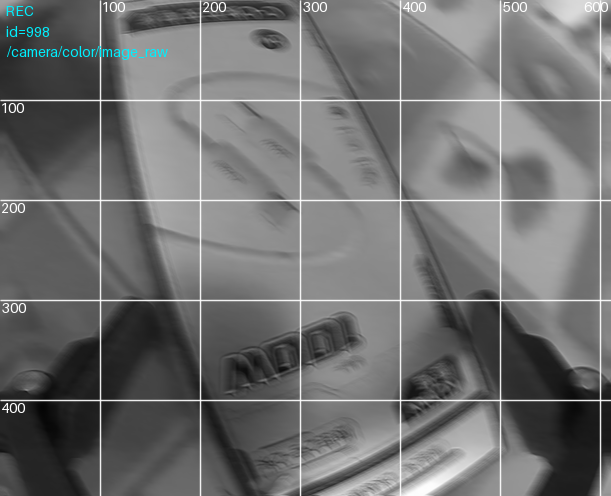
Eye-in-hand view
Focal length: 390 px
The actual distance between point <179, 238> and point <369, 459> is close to 8 centimeters.
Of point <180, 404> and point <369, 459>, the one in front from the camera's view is point <369, 459>.
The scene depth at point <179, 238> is 10 centimeters.
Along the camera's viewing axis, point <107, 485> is 10 centimeters out.
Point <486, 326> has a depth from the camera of 10 centimeters.
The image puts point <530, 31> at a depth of 21 centimeters.
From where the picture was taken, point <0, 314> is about 11 centimeters away.
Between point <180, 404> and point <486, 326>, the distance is 10 centimeters.
